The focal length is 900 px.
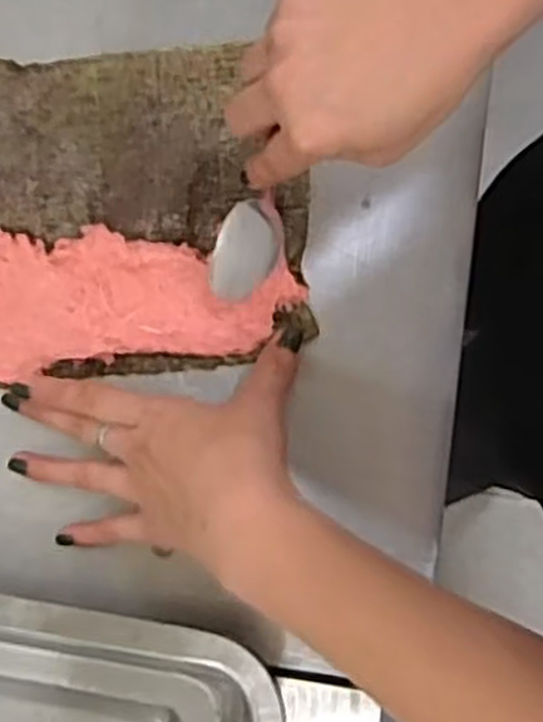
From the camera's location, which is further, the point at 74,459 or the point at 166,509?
the point at 74,459

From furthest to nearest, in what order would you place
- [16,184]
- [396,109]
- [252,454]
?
[16,184] → [252,454] → [396,109]

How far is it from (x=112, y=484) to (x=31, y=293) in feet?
0.357

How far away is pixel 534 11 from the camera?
0.334 metres

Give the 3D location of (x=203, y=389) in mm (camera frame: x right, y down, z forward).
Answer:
(-36, 15, 479)

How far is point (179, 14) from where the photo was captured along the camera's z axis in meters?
0.513

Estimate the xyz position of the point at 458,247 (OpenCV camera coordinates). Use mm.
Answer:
(103, -63, 493)

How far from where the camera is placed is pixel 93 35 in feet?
1.685

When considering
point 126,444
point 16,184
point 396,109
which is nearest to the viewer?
point 396,109

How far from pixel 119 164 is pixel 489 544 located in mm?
889

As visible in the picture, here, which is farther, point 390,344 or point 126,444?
point 390,344

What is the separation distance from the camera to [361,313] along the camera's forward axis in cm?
48.8

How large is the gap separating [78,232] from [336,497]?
0.644ft

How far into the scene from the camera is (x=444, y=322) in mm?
486

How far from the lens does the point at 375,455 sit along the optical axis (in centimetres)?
47.8

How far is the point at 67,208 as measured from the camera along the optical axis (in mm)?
485

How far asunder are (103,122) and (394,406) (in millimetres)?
226

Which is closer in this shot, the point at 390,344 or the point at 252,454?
the point at 252,454

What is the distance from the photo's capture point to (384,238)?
1.618 ft

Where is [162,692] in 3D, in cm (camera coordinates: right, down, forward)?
(-5.4, 16.4, 46.3)

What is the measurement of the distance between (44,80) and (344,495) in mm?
281

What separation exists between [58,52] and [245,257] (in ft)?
0.592

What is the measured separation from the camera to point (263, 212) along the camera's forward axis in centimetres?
44.4
